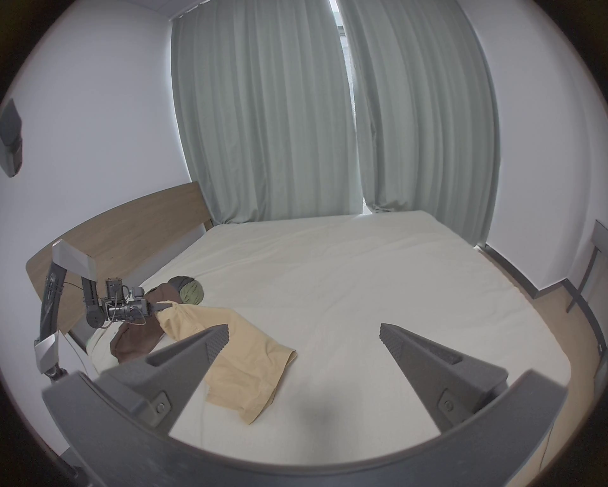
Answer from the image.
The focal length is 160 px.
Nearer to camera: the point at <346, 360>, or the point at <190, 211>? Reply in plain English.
Pretty sure it's the point at <346, 360>.
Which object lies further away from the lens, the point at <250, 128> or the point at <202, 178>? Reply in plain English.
The point at <202, 178> is the farther one.
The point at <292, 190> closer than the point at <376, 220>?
no
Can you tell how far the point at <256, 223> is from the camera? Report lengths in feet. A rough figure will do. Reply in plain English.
About 5 feet from the camera.
